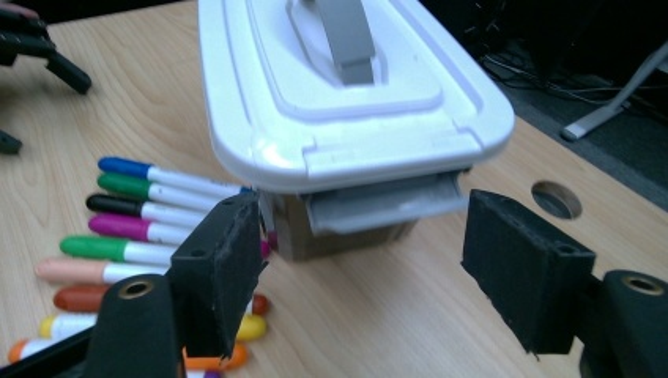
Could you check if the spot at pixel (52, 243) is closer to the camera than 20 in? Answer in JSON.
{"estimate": true}
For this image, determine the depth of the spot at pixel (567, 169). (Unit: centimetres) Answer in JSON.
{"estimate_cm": 37.0}
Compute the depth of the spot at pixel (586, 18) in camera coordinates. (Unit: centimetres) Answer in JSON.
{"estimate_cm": 138.8}
